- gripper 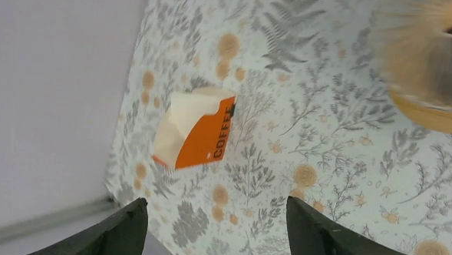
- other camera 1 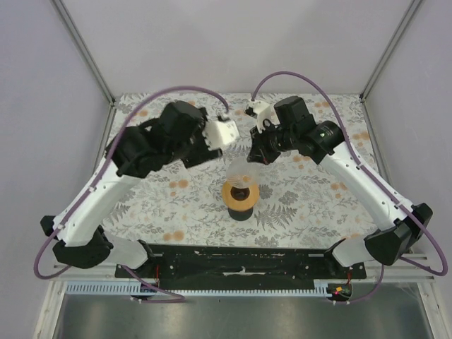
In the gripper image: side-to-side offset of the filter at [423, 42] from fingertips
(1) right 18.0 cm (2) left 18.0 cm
(1)
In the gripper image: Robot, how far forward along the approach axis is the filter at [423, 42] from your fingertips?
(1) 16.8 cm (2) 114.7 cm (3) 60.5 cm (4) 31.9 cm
(1)
